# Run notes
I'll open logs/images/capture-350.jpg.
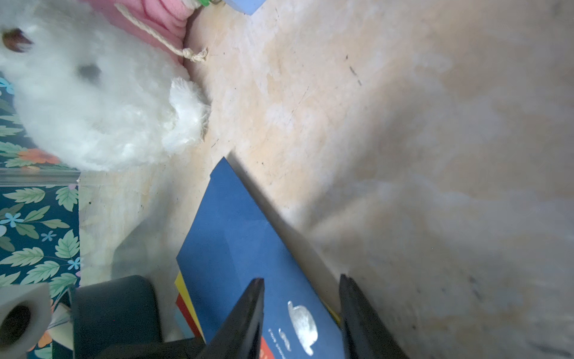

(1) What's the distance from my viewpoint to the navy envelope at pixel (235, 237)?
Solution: 14.0 centimetres or so.
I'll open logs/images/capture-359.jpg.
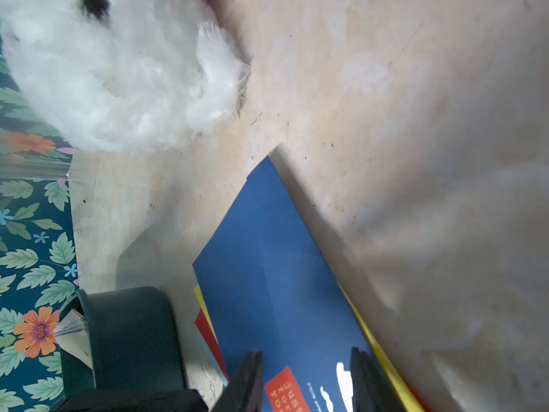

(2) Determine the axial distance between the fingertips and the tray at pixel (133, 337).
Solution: I'd say 9.2 centimetres.
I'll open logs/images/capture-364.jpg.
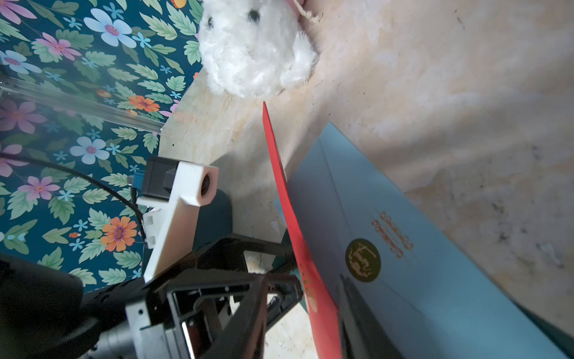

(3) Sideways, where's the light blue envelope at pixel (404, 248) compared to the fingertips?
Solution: 7.5 centimetres to the right, approximately.
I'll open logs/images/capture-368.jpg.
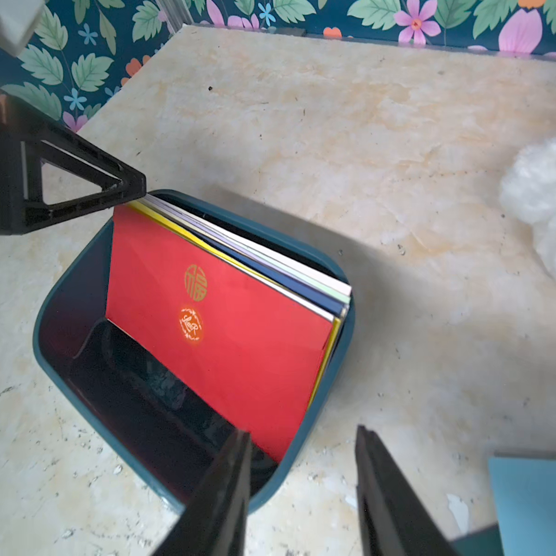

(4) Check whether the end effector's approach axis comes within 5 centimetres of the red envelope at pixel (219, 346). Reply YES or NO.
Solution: NO
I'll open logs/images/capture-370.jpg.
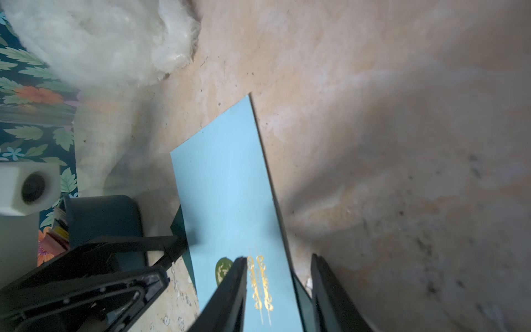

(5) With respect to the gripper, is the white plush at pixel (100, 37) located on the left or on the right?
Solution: Easy: left.
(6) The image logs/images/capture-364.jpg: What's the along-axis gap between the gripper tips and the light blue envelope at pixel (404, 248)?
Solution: The light blue envelope at pixel (404, 248) is 4.3 centimetres ahead.
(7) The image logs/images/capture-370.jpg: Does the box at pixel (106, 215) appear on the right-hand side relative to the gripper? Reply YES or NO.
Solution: NO
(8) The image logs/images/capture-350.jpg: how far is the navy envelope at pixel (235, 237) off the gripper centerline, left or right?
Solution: Estimate: 4.2 centimetres to the left.
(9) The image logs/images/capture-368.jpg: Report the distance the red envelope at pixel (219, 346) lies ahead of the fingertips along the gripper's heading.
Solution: It's 11.1 centimetres.
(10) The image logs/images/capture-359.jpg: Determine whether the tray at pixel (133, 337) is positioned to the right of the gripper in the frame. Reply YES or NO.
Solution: NO
